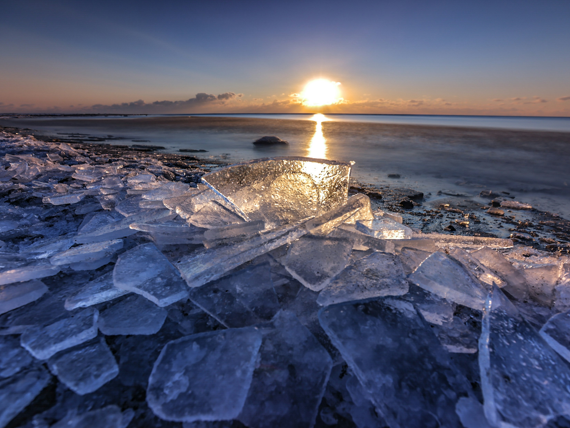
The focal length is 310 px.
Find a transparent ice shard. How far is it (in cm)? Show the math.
Position in the image: (521, 373)
Endpoints: (487, 296), (545, 423)
Size in pixels = sqrt((545 - 487)**2 + (423 - 296)**2) = 140 px
Actual size ~ 32.0 cm
Depth = focal length * actual size / size in pixels = 310 * 32.0 / 140 = 70.9 cm
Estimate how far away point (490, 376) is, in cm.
69.6
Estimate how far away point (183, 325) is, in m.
0.773
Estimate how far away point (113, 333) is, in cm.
74.5
